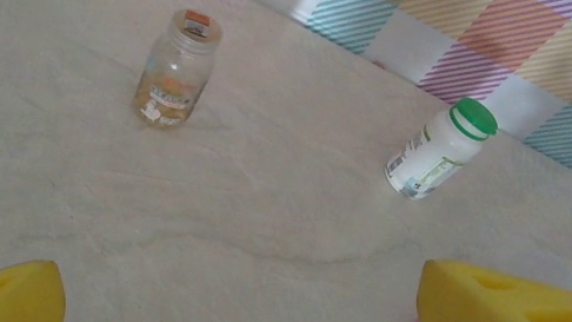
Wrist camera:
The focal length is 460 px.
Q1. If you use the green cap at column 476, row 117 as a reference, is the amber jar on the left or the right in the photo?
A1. Left.

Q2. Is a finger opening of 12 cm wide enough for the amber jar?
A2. Yes.

